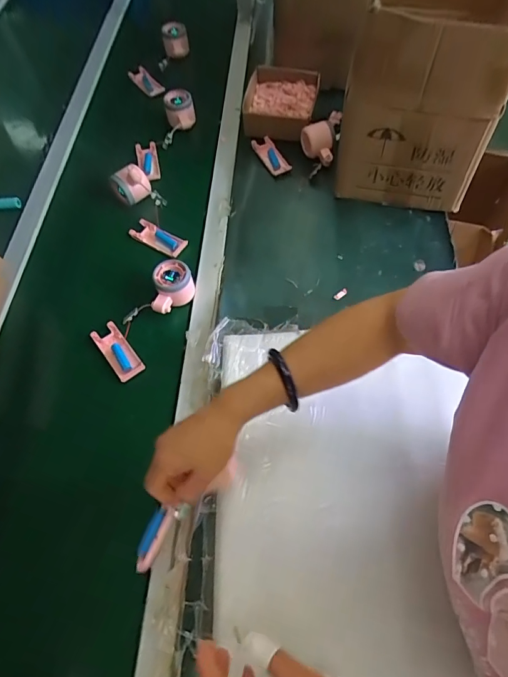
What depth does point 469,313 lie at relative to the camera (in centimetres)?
29.1

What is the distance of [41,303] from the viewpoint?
0.726 meters

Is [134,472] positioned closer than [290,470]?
No

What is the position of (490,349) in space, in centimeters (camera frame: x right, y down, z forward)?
(15.6, 0.7, 26.4)

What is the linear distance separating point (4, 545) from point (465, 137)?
0.930 meters

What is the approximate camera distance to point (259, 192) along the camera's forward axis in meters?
0.792

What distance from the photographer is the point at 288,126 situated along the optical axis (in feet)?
2.753

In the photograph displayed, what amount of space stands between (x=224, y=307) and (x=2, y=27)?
1.074 metres

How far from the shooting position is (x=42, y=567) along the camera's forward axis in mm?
633

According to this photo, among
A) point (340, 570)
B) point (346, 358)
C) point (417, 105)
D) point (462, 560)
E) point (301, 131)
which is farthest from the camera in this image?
point (301, 131)

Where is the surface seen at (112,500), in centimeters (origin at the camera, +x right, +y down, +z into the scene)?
(-23.2, 26.9, 68.8)

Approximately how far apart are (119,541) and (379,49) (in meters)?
0.836

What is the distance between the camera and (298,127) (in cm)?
83.5

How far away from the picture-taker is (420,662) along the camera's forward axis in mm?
433

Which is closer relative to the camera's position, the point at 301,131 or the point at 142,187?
the point at 142,187

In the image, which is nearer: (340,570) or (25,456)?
(340,570)

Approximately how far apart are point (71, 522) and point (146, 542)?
0.918ft

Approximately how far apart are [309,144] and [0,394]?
70.4 centimetres

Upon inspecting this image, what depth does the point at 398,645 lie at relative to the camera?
1.459ft

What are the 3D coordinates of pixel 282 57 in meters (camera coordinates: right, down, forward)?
(0.070, -0.660, 1.005)

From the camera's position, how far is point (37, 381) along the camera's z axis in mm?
702

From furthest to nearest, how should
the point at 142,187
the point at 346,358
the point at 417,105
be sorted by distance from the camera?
the point at 142,187 > the point at 417,105 > the point at 346,358

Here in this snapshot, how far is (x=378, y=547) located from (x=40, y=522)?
0.519 meters
